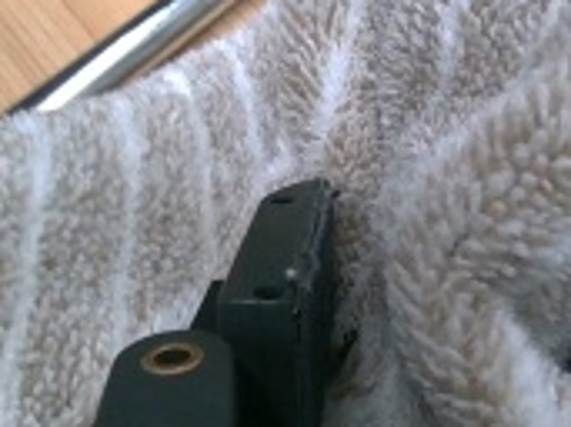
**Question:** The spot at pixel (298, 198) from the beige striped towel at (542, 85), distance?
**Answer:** 3.6 cm

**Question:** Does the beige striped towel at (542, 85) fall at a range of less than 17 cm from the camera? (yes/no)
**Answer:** yes

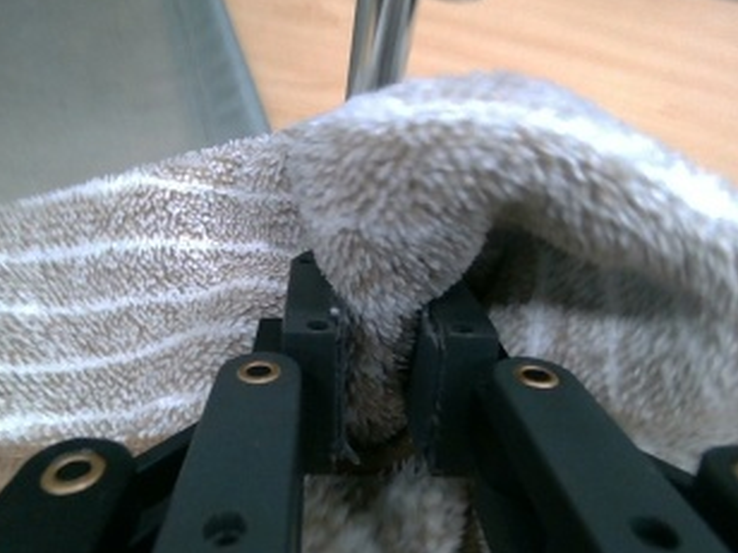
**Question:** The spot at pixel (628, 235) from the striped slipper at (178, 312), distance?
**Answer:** 8.5 cm

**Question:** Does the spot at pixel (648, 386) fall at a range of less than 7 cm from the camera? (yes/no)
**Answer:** no

